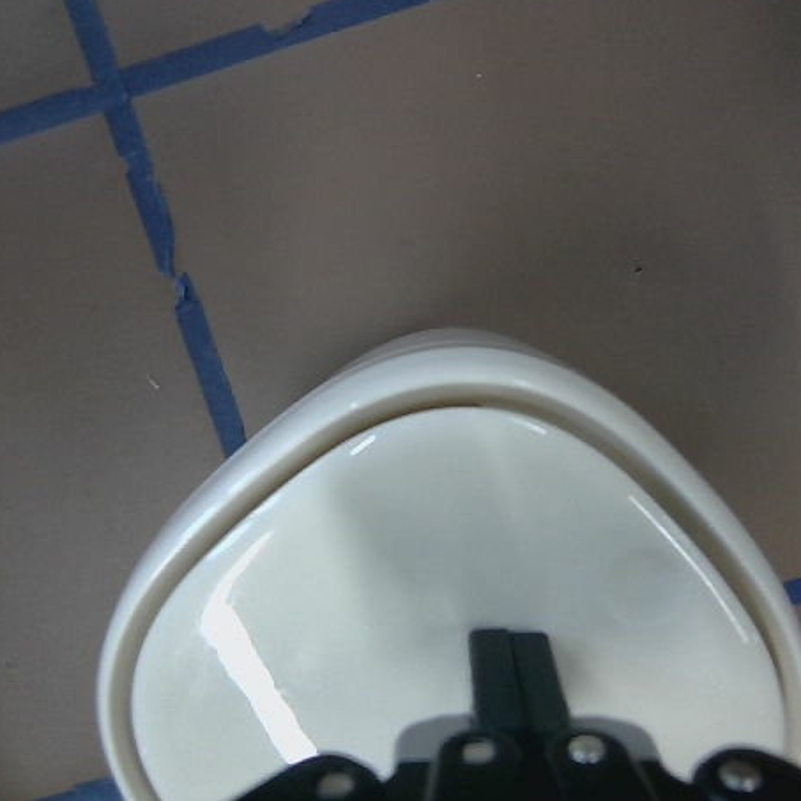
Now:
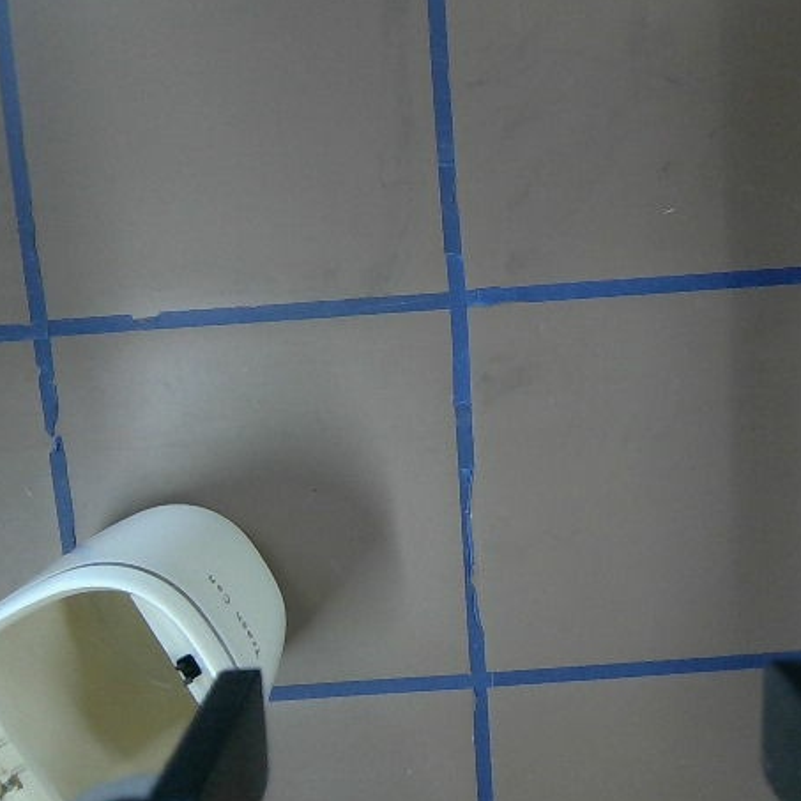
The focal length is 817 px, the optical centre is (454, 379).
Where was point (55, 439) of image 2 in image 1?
[179, 281]
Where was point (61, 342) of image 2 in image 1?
[151, 103]
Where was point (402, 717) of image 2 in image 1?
out of view
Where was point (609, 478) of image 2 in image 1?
out of view
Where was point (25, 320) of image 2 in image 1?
[84, 79]
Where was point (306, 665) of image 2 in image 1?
hidden
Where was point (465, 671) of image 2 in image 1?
out of view
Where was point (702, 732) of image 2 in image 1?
out of view
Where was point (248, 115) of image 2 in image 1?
out of view
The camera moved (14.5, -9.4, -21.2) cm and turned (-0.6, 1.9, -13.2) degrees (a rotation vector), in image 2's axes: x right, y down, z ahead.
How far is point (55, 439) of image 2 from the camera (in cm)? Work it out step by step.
In image 1: (179, 281)
Lens distortion: small
With the camera's turn undone = (179, 281) rotated by (0.6, -1.9, 13.2) degrees = (179, 207)
Disparity in y = 207 - 439 = -232 px
Pixels from centre = 207 - 379 = -172 px
Depth = (focal length × move down - pixels from centre × move ahead) / disparity = (817 × (-9.4) - (-172) × (-21.2)) / (-232) = (-7679.8 - 3646.4) / (-232) = -11326.2 / (-232) = 48.8 cm
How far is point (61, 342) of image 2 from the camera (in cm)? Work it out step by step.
In image 1: (151, 103)
Lens distortion: small
With the camera's turn undone = (151, 103) rotated by (0.6, -1.9, 13.2) degrees = (192, 24)
Disparity in y = 24 - 342 = -318 px
Pixels from centre = 24 - 379 = -355 px
Depth = (focal length × move down - pixels from centre × move ahead) / disparity = (817 × (-9.4) - (-355) × (-21.2)) / (-318) = (-7679.8 - 7526) / (-318) = -15205.8 / (-318) = 47.8 cm
